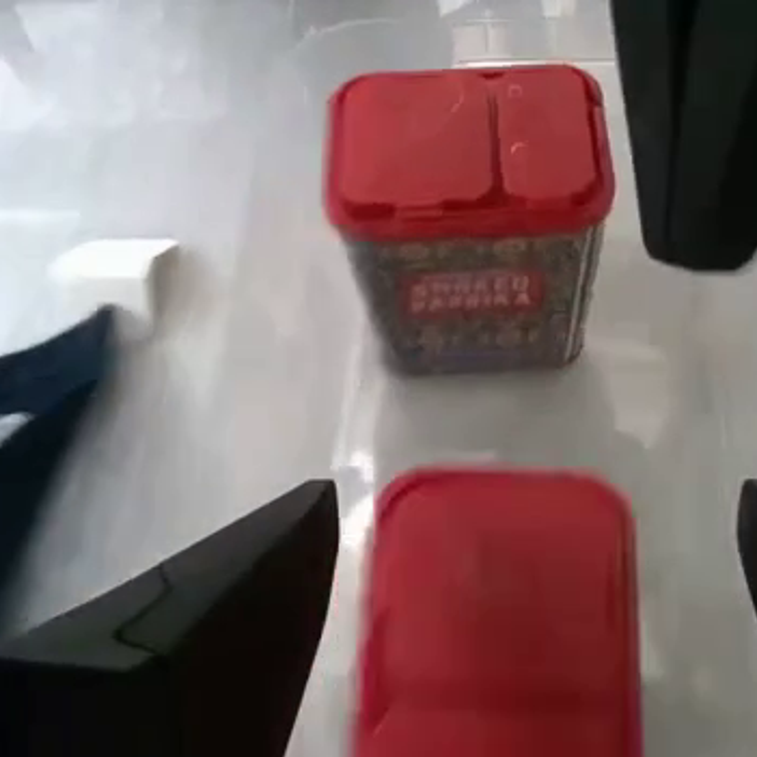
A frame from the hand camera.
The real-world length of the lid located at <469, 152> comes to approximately 6 cm.
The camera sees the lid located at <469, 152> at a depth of 15 cm.
